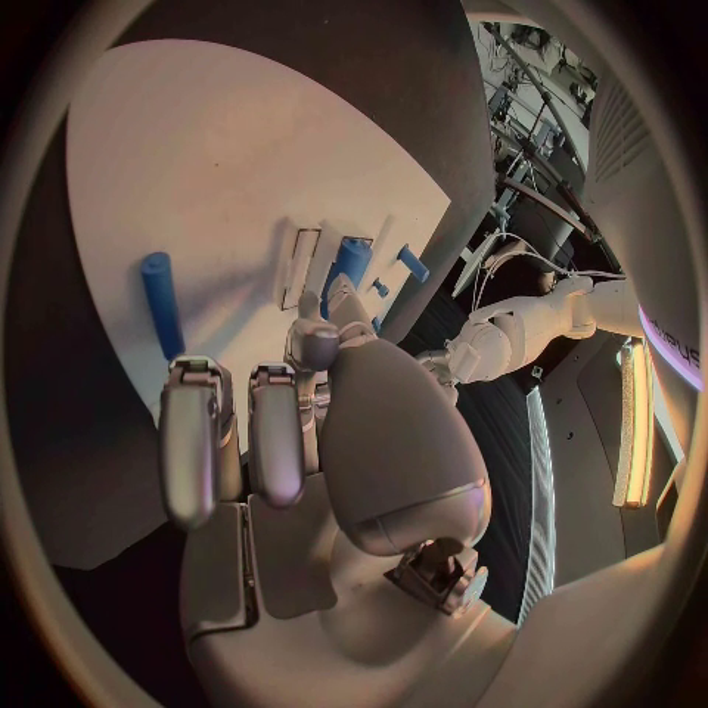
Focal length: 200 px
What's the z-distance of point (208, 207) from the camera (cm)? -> 7.0
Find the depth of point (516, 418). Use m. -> 1.676
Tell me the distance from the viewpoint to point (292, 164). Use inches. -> 3.4
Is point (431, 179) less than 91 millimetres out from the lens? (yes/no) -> no
